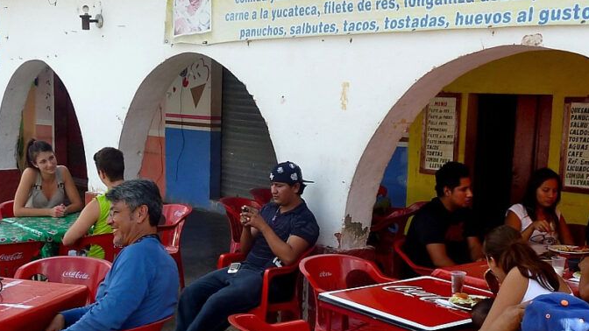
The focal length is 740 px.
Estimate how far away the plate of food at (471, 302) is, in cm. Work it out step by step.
Opposite edges: (447, 300), (489, 297)
Real size ≈ 21.9 cm
Size in pixels = √((489 - 447)² + (300 - 297)²) = 42 px
Depth = focal length · real size / size in pixels = 740 · 21.9 / 42 = 385.9 cm
